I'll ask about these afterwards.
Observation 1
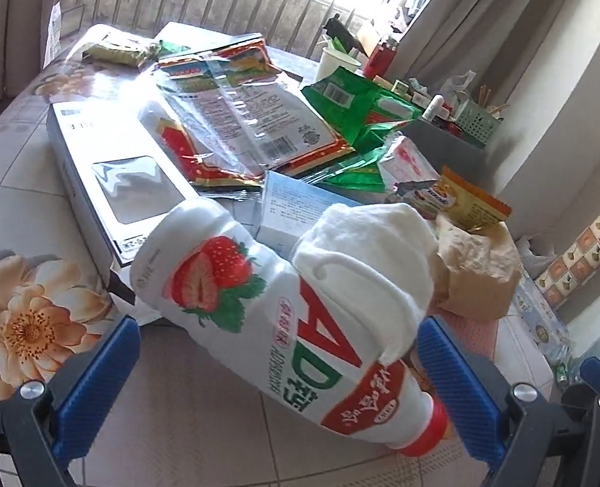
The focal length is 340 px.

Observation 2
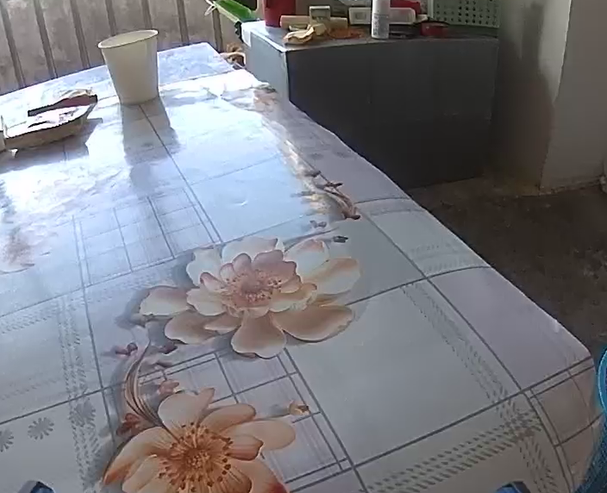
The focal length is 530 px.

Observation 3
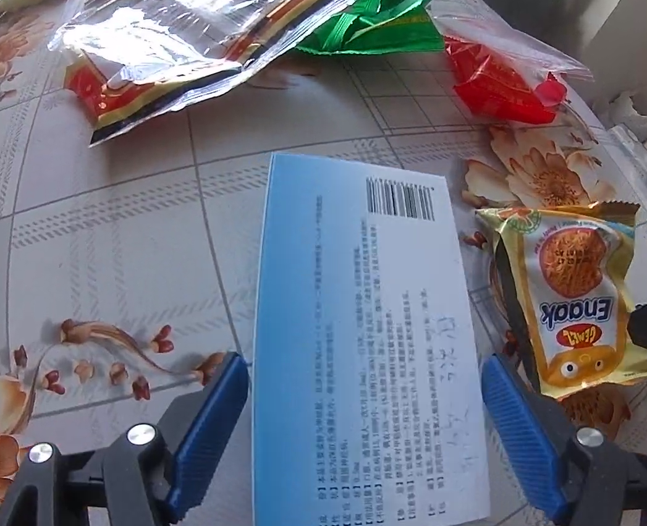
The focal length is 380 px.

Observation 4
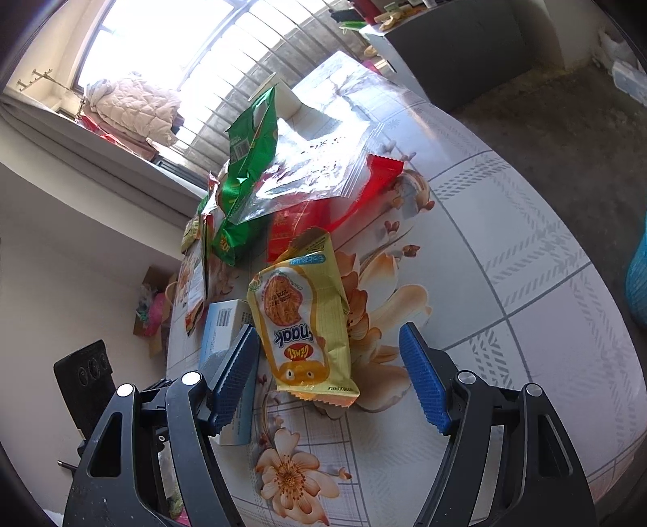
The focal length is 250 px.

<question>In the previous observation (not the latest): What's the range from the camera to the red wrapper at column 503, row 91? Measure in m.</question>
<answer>around 0.208 metres</answer>
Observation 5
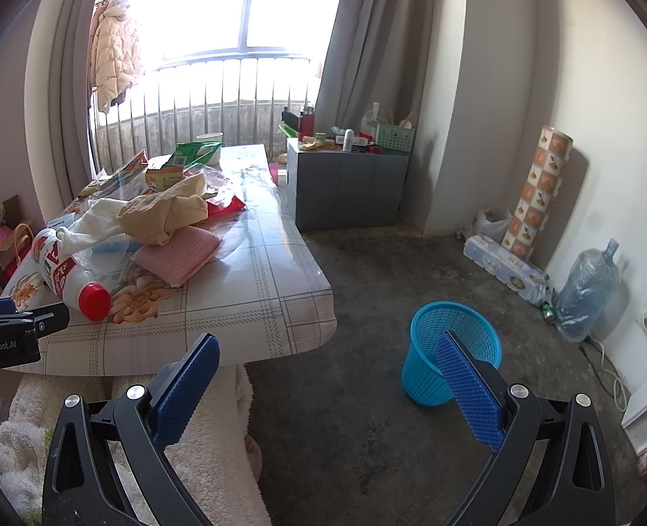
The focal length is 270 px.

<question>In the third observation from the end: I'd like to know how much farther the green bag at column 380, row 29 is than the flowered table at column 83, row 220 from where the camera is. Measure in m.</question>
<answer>around 0.049 metres</answer>
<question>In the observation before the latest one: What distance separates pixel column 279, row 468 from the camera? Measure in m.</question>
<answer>around 0.134 metres</answer>
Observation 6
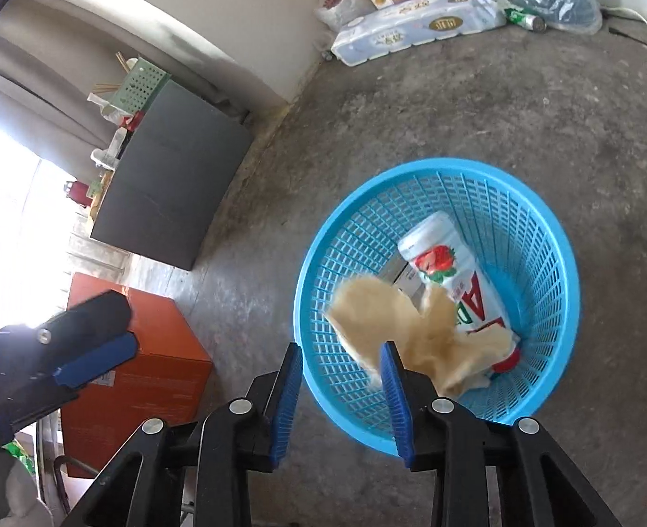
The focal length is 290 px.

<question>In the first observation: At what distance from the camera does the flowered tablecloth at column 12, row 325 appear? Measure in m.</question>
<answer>around 0.141 metres</answer>
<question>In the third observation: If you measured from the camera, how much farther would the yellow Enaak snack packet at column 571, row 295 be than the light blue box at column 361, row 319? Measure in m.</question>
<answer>around 0.025 metres</answer>
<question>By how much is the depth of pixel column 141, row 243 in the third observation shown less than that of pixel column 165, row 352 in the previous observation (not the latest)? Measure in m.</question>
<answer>0.059 metres</answer>
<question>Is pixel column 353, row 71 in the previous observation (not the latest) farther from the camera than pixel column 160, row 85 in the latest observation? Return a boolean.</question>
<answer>true</answer>
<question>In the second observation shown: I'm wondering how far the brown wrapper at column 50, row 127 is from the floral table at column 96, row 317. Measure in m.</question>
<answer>around 0.339 metres</answer>
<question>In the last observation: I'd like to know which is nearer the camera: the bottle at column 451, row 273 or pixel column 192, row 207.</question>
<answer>the bottle at column 451, row 273</answer>
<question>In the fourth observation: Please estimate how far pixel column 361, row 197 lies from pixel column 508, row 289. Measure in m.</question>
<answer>around 0.112 metres</answer>
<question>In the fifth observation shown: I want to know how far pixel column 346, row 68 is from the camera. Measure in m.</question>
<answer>around 1.117 metres</answer>
